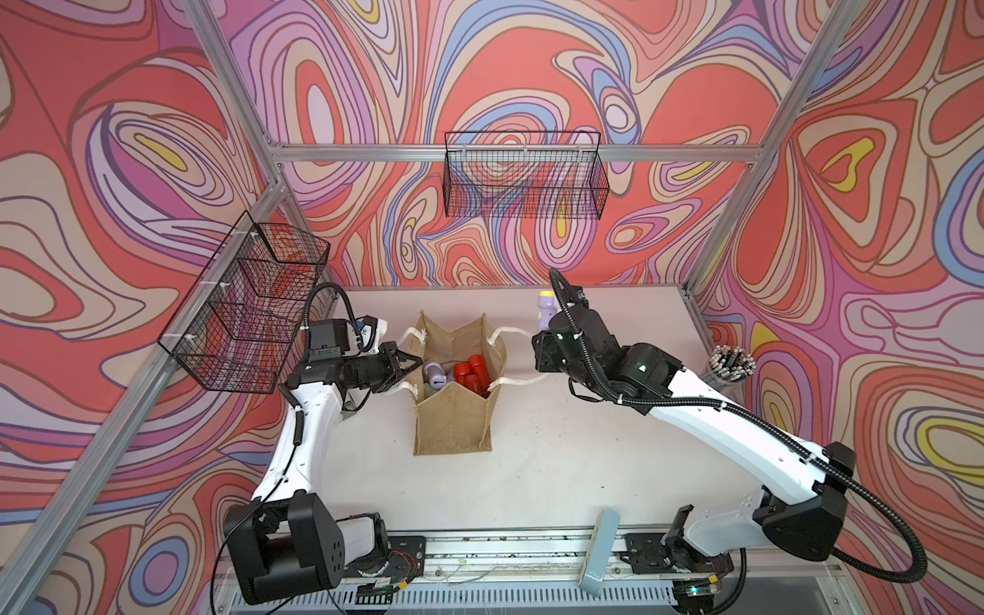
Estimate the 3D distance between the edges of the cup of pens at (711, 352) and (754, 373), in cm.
9.8
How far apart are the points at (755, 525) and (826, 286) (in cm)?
53.7
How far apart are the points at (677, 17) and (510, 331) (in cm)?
70.1
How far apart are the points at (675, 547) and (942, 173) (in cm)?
71.3
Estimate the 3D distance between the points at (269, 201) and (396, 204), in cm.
30.2
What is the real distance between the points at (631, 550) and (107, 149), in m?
1.114
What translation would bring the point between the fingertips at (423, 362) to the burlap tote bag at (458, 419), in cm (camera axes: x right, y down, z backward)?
7.3, 12.7, -2.4
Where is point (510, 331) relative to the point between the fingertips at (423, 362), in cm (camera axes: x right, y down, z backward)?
18.5, -6.5, -3.6
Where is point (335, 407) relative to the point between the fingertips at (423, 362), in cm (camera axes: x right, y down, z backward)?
-8.3, 4.2, 23.4
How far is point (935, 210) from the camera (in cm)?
56.4
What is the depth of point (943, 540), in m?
0.563
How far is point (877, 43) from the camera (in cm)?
65.7
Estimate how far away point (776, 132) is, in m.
0.859
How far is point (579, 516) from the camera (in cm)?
80.3
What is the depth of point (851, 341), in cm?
70.2
